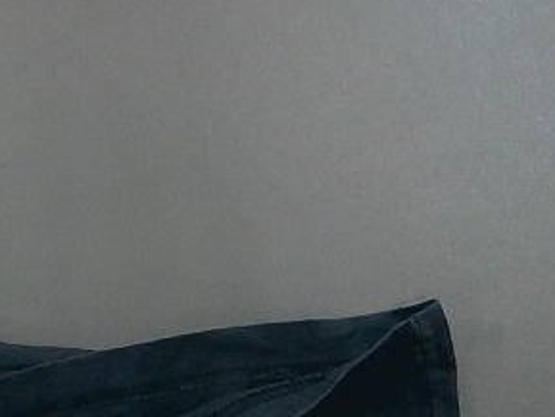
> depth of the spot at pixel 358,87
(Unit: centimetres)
39.0
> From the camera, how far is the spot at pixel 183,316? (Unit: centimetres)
36.8
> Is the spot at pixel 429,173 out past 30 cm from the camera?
Yes.
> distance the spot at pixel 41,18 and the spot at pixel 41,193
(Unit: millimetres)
95
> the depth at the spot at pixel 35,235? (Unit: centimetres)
39.8
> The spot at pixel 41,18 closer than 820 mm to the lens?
Yes.
